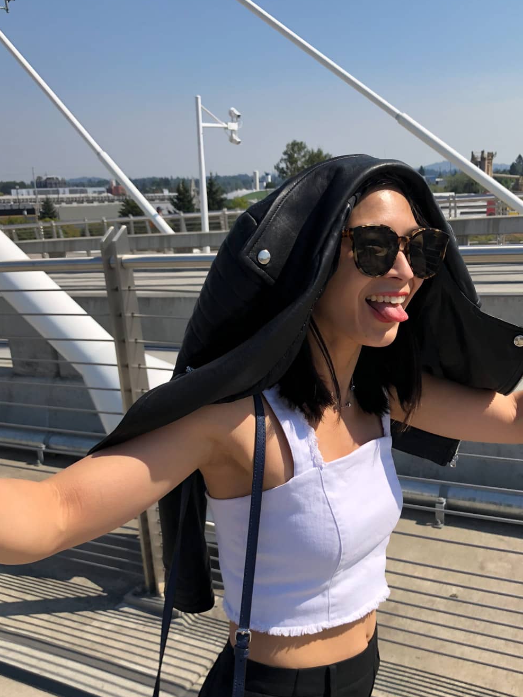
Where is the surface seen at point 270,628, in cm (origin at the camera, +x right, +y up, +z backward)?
(2, -60, -143)

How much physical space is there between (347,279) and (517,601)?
3230 millimetres

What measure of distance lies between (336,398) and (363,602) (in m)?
0.47

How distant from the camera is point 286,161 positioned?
60967mm

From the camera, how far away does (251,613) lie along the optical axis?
1458mm

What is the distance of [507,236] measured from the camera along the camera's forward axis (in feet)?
72.5

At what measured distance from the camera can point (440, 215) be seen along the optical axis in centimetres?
152

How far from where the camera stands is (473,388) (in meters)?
1.79

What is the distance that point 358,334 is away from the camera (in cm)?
140

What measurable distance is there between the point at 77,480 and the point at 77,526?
0.26ft

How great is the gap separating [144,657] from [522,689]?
1.79 m

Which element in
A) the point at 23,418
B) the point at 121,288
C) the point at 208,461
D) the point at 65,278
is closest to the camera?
the point at 208,461

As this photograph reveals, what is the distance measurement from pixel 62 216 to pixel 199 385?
70.3 metres

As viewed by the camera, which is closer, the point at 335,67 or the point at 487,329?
the point at 487,329

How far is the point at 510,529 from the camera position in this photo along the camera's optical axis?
4.74 m

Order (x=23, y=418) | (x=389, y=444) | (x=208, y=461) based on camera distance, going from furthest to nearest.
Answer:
(x=23, y=418)
(x=389, y=444)
(x=208, y=461)

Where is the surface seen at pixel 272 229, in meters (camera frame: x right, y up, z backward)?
(0.02, 0.22, -1.26)

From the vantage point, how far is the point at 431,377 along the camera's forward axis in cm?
180

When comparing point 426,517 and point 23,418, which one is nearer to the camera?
point 426,517

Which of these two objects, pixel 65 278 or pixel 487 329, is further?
pixel 65 278

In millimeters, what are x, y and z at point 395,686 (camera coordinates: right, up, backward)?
(612, -1548, -3048)

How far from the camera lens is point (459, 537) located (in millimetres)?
4661

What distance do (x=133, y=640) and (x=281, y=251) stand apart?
2.82m
